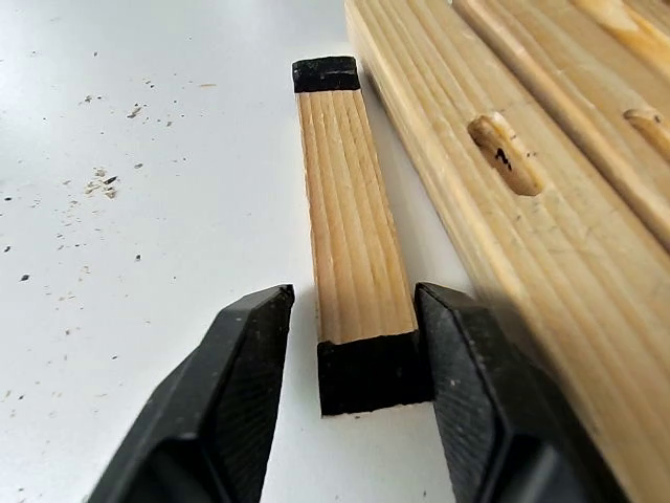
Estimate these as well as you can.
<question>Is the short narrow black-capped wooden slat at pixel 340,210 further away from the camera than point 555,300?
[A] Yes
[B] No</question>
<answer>A</answer>
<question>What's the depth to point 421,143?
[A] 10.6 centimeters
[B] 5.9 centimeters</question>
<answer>A</answer>
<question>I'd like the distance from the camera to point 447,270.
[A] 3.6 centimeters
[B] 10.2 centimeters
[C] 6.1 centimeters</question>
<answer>B</answer>
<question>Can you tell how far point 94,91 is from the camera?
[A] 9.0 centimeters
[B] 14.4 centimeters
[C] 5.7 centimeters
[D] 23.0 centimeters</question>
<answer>B</answer>
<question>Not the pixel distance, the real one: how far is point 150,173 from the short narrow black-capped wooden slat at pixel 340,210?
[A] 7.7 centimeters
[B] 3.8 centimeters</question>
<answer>A</answer>
